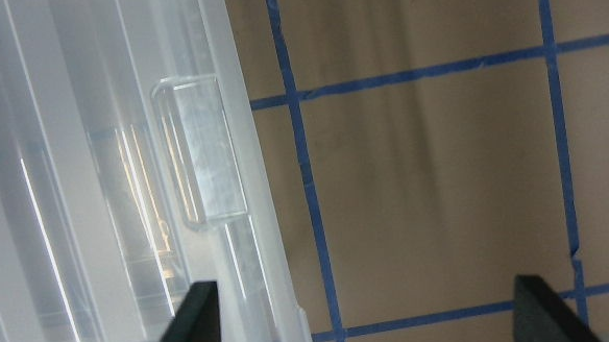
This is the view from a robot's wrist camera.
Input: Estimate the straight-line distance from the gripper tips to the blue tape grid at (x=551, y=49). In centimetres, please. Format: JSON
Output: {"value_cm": 35.5}
